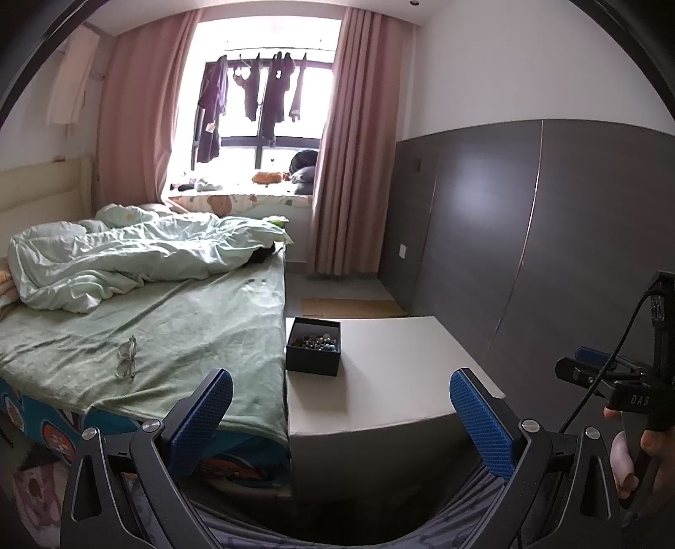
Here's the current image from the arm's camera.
How far into the scene is pixel (184, 119), counting from the camera? Tell me briefly.
The camera is 174 cm from pixel (184, 119).
Which of pixel (141, 292) and pixel (145, 374) is the camera farther from? Tell me briefly.
Pixel (141, 292), I'd say.
Estimate the camera's range to pixel (462, 365). Tell me briefly.
Estimated at 54 cm.
What's the depth to pixel (373, 85)? Tell me briefly.
Looks like 148 cm.
Give me the depth of pixel (129, 252). Tell me briefly.
About 70 cm from the camera.
How far would I have to move to get from pixel (373, 85) to pixel (450, 161) in a straight line? Tell me briefly.
Around 99 cm.
From where this photo was taken, how far away is pixel (450, 161)? Tell me briefly.
Pixel (450, 161) sits about 116 cm away.
How long would a straight line from pixel (129, 252) to pixel (462, 365) be? Tell me briefly.
Straight line: 110 cm.
